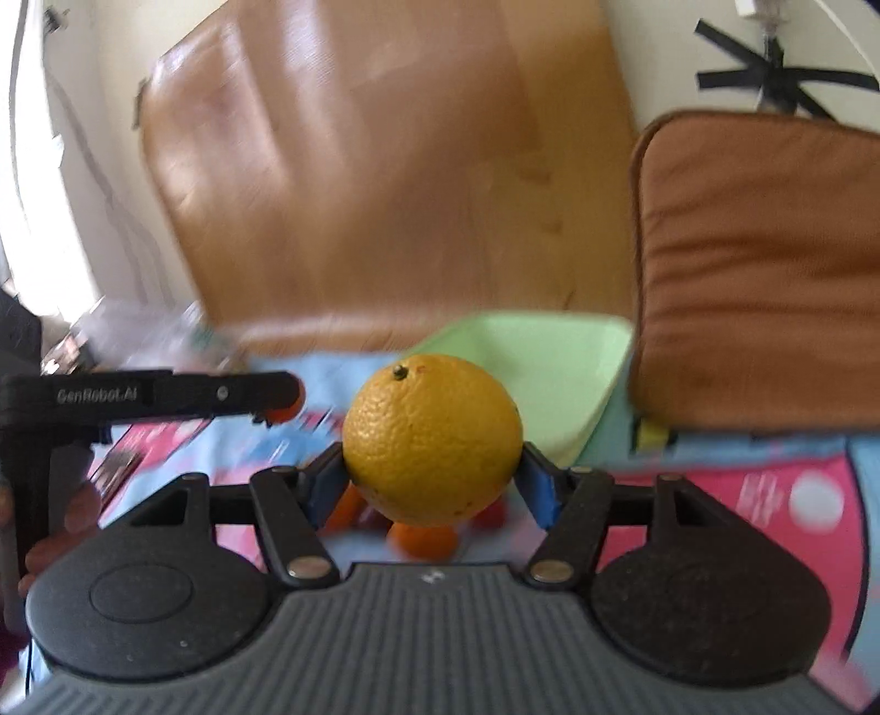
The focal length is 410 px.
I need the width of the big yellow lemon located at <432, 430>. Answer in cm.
5.0

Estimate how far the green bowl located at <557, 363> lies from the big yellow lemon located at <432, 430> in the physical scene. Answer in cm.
27.3

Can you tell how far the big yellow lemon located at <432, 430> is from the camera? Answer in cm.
10.3

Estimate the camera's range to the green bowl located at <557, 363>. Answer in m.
0.351

